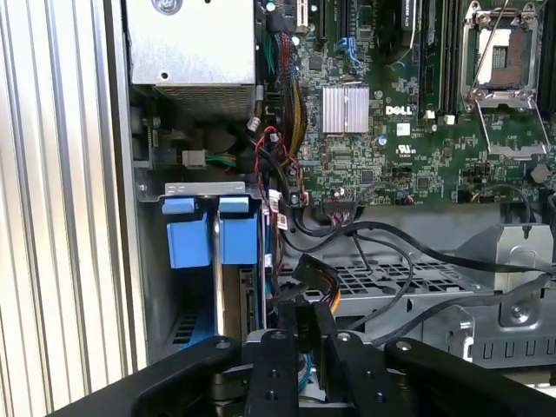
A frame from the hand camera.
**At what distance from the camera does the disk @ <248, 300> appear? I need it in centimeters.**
That's 20.7 cm.

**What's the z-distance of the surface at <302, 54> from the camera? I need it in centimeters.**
Approximately 31.4 cm.

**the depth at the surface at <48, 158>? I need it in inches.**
It's 12.9 in away.

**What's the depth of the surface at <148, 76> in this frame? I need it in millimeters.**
Approximately 172 mm.

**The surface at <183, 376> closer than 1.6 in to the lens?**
no

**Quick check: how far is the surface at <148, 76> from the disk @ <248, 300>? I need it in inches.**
Roughly 5.3 in in a straight line.

